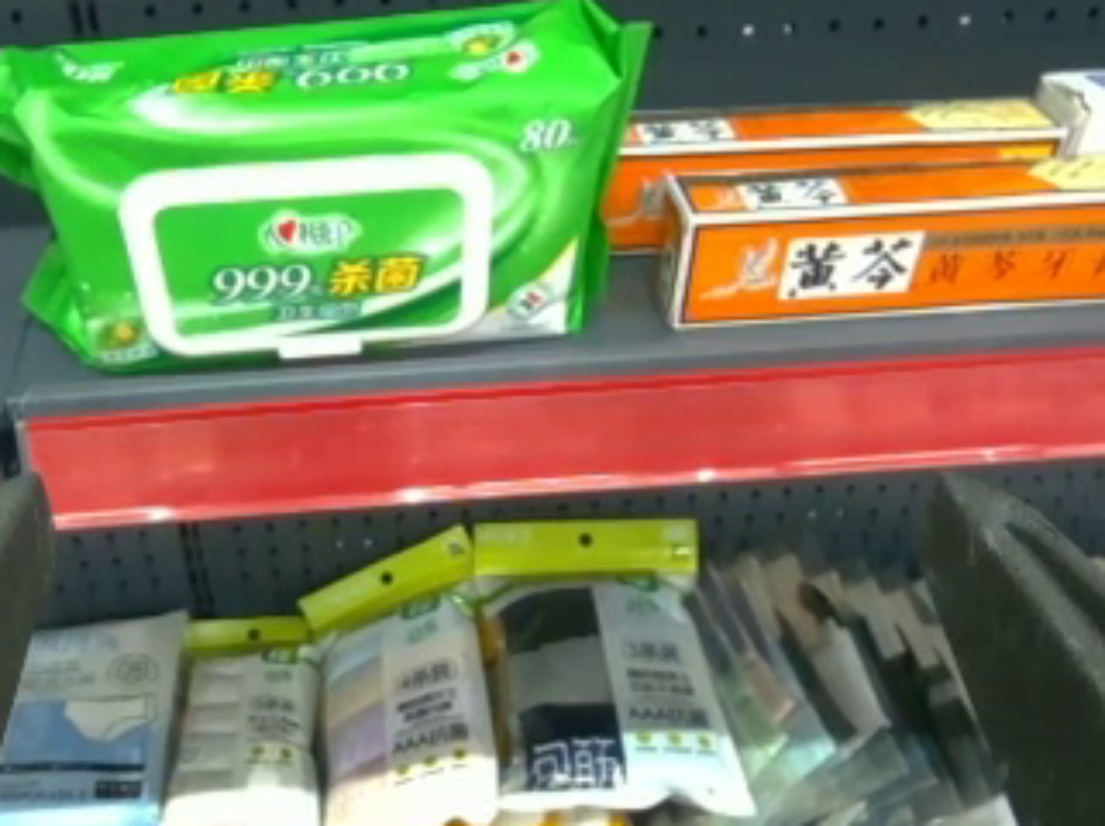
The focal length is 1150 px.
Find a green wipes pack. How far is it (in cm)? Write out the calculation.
Location: (314, 180)
Opposite edges: (48, 216), (613, 157)
Size in the image = sqrt((613 - 48)**2 + (216 - 157)**2) = 568 px
Real size ~ 17.5 cm
Distance from the camera = focal length * real size / size in the image = 1150 * 17.5 / 568 = 35.4 cm
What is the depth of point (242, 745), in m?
0.75
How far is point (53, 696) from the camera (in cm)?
76.2
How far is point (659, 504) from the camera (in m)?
0.84
